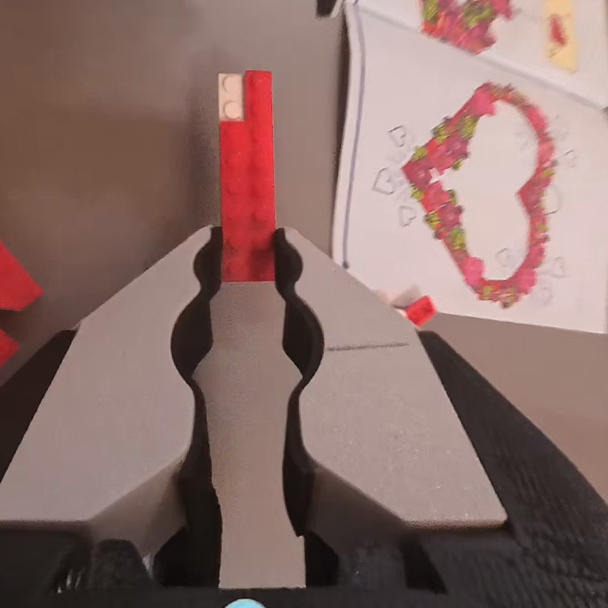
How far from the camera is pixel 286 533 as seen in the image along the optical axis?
0.601 ft

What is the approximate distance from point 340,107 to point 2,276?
14.3 cm

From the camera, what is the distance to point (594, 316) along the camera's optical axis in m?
0.28

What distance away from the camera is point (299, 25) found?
0.650 ft

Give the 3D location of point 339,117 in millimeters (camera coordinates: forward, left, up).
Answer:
(206, -13, 77)

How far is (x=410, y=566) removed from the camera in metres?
0.07

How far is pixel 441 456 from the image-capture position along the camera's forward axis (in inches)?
2.99

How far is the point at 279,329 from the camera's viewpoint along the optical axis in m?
0.19

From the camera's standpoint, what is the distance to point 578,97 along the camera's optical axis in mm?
283

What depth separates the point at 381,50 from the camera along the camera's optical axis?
212mm

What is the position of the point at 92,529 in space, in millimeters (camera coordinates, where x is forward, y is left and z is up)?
(63, 27, -28)

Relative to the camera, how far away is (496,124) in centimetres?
24.3

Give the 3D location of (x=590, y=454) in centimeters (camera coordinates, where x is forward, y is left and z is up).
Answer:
(27.0, -13.7, -7.2)
